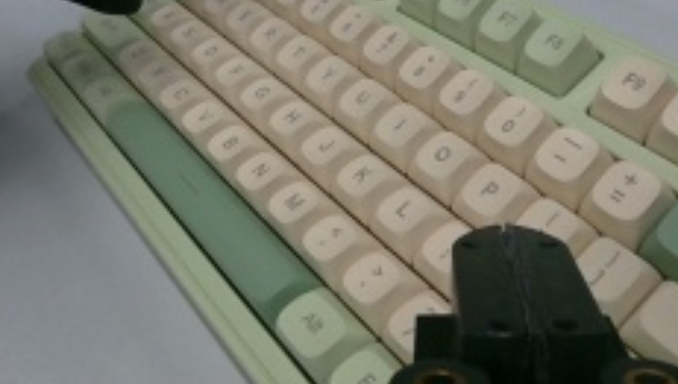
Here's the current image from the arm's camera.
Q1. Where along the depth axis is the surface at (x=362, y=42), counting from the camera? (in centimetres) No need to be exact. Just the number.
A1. 22

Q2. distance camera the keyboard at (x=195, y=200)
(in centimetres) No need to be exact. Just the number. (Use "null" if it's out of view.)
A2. 20

